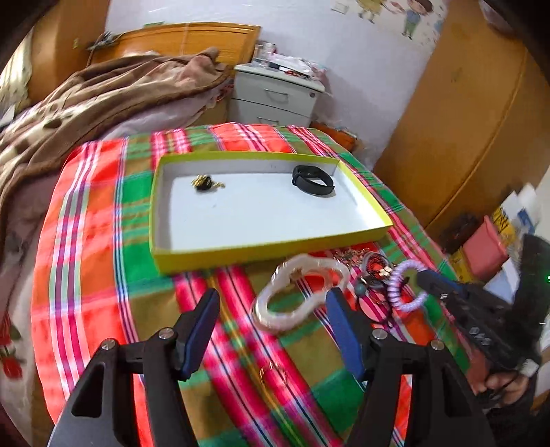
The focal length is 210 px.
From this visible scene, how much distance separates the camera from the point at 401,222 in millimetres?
325

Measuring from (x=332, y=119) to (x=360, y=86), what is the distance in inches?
13.32

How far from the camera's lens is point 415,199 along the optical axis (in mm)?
859

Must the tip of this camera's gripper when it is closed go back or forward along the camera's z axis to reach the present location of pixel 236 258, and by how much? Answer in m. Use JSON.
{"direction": "forward", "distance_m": 0.050}

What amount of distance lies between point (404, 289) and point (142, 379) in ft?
0.973

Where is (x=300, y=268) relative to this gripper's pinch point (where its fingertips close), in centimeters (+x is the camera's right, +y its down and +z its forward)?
(2.4, -0.9, 4.0)

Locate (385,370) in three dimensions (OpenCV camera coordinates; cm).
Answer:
(3.9, 4.6, 5.5)

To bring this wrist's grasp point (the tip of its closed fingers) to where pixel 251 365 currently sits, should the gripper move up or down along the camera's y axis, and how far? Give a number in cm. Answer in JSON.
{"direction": "down", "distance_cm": 6.5}

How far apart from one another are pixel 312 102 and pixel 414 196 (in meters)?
0.665

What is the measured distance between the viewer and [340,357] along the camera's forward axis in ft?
0.523

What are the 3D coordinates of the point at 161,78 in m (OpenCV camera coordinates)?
(-0.519, -0.746, 0.684)

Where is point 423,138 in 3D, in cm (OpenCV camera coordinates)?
(80.5, -52.4, 82.3)

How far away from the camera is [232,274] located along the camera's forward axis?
18.6 cm

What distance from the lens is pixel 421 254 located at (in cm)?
28.6

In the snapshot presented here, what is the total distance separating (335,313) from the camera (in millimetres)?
104

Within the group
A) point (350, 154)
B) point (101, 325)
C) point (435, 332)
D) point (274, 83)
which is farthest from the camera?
point (274, 83)

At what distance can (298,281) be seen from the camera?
20.0 cm

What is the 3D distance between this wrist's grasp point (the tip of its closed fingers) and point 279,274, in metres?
0.031

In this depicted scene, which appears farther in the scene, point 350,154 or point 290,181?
point 350,154

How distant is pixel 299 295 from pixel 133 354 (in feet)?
0.503

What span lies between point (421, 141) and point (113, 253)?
1.281 meters

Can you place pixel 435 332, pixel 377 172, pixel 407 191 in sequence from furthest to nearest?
pixel 377 172, pixel 407 191, pixel 435 332

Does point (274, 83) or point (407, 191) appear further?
point (407, 191)

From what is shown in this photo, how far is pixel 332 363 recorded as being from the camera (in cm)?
15.4

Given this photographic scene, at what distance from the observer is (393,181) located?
109.8cm

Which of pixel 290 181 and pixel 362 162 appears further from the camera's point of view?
pixel 362 162

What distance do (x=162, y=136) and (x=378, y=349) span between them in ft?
1.315
